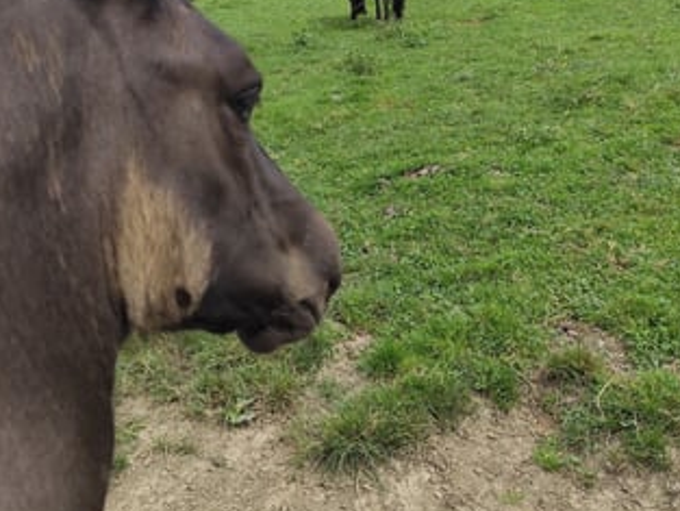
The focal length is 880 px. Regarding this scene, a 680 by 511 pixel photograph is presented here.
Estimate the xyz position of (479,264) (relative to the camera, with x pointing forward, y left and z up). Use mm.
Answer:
(4634, -732, -32)

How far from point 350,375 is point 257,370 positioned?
40 centimetres

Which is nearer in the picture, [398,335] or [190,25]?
[190,25]

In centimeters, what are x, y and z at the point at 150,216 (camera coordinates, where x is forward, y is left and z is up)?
(123, 26, 6)

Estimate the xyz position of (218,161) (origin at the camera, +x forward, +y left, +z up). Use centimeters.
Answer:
(130, 18, 14)

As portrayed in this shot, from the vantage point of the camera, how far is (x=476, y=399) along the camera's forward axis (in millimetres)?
3653

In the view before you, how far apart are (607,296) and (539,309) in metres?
0.35

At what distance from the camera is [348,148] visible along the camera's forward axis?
649 centimetres

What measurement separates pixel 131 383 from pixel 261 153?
2788 mm

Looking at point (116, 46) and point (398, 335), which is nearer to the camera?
point (116, 46)

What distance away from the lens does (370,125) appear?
7004 millimetres

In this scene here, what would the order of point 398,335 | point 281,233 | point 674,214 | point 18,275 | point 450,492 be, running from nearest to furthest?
point 18,275
point 281,233
point 450,492
point 398,335
point 674,214

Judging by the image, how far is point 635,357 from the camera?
3774mm

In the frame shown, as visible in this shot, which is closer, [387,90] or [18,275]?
[18,275]

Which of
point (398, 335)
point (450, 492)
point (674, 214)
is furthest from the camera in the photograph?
point (674, 214)

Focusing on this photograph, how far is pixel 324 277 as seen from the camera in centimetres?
160

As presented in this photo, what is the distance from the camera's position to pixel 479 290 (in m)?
4.36

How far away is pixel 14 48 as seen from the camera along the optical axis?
1.01 meters

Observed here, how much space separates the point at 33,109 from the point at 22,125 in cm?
2

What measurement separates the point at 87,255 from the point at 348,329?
122 inches

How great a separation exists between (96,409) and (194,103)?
0.42m

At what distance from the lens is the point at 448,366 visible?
379 cm

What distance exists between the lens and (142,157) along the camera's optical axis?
1.18 meters
